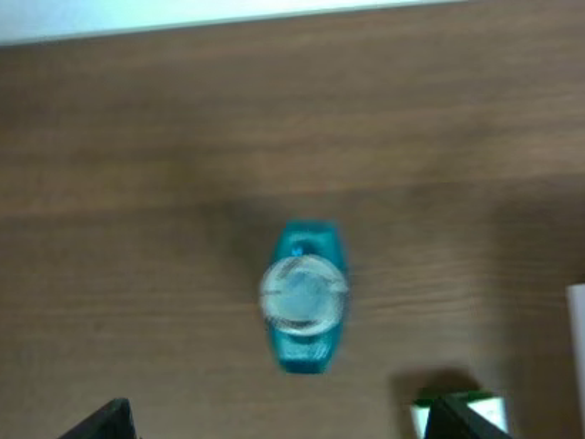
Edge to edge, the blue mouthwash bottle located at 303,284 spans 0.03 metres.
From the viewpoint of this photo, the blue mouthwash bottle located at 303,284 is 0.18 metres away.
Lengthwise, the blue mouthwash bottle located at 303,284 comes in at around 0.07 metres.
